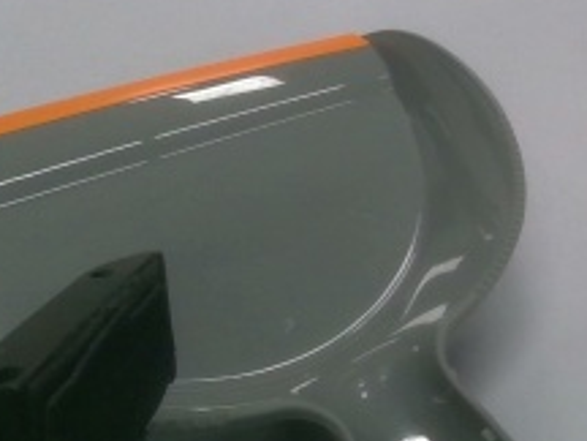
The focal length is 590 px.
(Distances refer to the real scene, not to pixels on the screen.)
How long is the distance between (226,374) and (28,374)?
0.09 metres

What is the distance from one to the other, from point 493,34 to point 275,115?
4.59 inches

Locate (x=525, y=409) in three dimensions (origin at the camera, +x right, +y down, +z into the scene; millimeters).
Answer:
(59, 48, 143)

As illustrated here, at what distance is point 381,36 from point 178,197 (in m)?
0.11

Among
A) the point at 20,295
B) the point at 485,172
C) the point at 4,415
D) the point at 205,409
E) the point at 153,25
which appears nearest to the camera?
the point at 4,415

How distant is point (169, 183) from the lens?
0.624ft

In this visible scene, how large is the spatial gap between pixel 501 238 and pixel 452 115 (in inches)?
2.03

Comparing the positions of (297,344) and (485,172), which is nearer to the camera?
(297,344)

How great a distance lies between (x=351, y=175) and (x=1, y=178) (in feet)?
0.35

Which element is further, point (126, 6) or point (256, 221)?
point (126, 6)

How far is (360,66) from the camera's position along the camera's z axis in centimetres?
22.9

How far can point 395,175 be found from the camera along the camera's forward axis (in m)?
0.20

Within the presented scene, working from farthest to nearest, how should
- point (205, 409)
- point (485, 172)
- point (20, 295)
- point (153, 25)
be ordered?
point (153, 25), point (485, 172), point (20, 295), point (205, 409)

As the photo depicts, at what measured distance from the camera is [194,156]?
197 mm

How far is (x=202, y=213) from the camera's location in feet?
0.60

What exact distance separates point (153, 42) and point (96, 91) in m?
0.04

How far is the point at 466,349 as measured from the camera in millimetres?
154

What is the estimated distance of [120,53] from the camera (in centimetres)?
24.1

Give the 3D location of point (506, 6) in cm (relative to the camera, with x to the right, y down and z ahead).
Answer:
(10.2, -10.2, 27.4)

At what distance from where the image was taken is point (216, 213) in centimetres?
18.4

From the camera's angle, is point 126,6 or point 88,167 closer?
point 88,167

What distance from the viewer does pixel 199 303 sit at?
6.38 inches

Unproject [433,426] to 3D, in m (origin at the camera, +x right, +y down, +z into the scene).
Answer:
(0.032, 0.047, 0.130)
